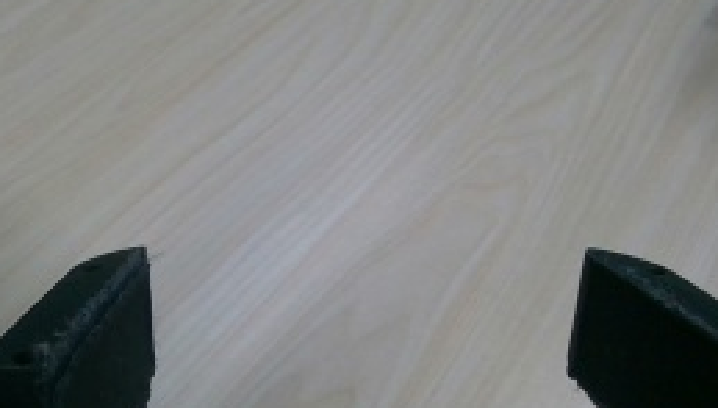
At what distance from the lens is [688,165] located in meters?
0.340

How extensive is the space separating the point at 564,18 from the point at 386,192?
18.5 centimetres

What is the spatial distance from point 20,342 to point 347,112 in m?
0.274

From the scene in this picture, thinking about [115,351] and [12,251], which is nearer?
[115,351]

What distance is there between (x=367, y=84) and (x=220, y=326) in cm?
16.2

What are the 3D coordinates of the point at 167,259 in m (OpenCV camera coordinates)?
(-0.087, 0.025, 0.267)

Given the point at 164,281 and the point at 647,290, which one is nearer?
the point at 647,290

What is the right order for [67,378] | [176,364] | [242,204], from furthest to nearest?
[242,204] > [176,364] > [67,378]

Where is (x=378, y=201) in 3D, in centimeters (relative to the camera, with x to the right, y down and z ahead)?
(0.9, -0.1, 29.9)

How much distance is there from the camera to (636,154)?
0.339m

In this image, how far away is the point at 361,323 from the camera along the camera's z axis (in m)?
0.262

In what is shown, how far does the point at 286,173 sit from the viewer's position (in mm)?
302

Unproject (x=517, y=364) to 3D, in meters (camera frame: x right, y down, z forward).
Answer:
(0.068, 0.070, 0.261)

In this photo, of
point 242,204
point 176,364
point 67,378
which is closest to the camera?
point 67,378

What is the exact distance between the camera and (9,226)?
0.877 ft

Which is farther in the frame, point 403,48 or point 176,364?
point 403,48

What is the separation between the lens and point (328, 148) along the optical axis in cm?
31.4

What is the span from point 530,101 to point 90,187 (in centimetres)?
24.1

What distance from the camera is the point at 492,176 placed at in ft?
1.040

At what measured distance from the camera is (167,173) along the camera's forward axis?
0.294 m

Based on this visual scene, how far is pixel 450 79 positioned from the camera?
353mm

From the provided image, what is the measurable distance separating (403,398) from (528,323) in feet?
0.225

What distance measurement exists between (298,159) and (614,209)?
16.2cm
